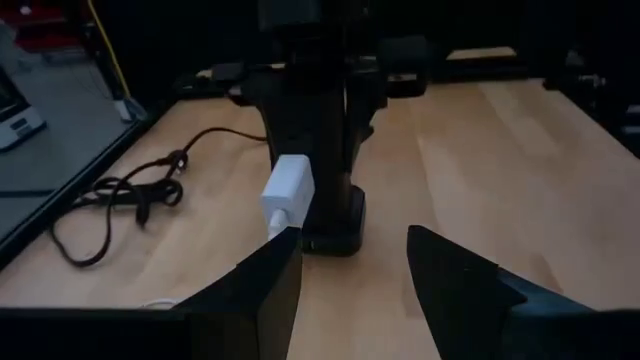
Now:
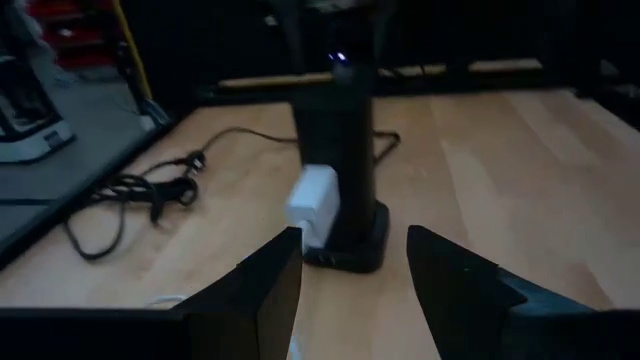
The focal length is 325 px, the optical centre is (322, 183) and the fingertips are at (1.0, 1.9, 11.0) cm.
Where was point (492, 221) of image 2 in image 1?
[463, 213]
